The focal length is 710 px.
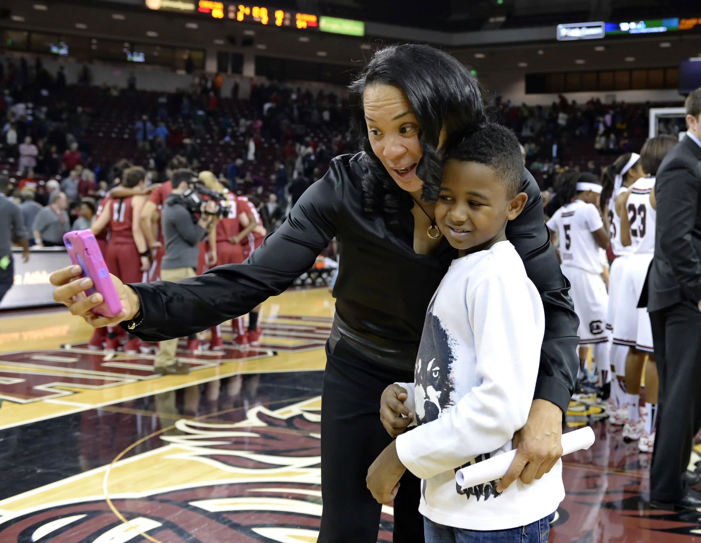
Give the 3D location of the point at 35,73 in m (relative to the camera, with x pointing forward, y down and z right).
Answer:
(21.20, -5.87, -9.36)

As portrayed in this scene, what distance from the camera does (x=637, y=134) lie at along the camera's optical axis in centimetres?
2411

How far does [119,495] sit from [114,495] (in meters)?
0.03

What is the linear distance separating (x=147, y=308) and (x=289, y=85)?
27.8 meters

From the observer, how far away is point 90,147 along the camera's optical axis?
18516mm

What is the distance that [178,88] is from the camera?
23516 mm

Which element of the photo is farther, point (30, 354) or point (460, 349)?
point (30, 354)

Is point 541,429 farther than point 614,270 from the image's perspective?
No

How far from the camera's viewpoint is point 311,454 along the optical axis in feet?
13.3

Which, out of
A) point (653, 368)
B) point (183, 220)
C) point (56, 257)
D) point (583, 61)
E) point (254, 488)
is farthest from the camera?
point (583, 61)

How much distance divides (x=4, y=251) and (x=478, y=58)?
83.5 ft

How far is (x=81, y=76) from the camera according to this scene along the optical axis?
22953 millimetres

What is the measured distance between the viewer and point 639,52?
2689 centimetres

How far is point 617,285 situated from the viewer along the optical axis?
16.1 ft

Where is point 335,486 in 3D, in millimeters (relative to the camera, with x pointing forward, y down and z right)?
(1785, 537, -36)

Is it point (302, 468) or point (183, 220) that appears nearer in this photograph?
point (302, 468)

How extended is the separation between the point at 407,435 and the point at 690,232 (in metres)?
2.40

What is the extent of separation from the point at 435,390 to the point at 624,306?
3.77m

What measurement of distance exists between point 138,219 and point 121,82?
767 inches

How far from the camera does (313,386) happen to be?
228 inches

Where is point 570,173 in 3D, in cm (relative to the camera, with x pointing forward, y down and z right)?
(566, -77, 174)

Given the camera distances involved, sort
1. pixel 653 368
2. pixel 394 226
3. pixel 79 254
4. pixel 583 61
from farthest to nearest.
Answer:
pixel 583 61
pixel 653 368
pixel 394 226
pixel 79 254

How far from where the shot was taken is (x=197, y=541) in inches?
114
